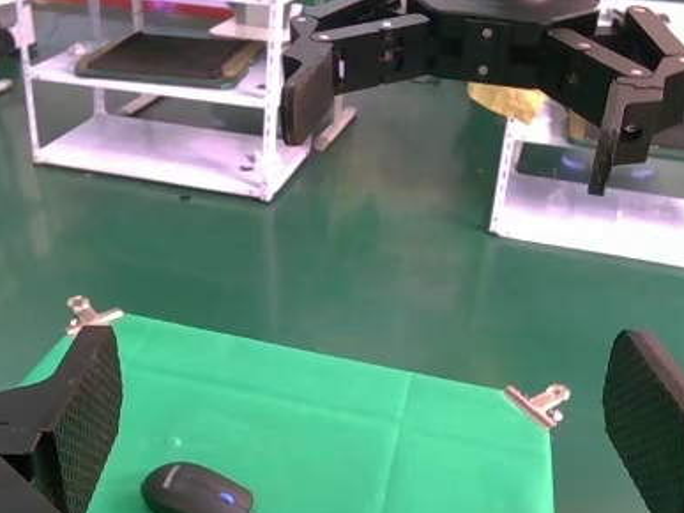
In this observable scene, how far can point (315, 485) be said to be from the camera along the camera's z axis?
750 mm

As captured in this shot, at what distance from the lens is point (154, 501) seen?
0.686 meters

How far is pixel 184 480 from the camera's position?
2.269ft

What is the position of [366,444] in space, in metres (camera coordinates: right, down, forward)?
(0.026, 0.199, 0.803)

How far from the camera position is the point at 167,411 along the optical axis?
825 mm

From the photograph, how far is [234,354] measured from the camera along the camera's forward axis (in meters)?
0.918

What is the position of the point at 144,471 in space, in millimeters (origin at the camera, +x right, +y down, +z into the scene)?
(-197, 214, 747)

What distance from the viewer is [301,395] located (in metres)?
0.863

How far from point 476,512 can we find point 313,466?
167 mm

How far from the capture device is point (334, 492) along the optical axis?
74.3 cm

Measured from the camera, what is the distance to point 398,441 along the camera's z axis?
81.0 cm

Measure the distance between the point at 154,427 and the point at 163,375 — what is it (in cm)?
8.5

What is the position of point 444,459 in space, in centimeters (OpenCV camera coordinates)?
(10.6, 21.1, 79.0)

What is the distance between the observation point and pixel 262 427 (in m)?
0.814
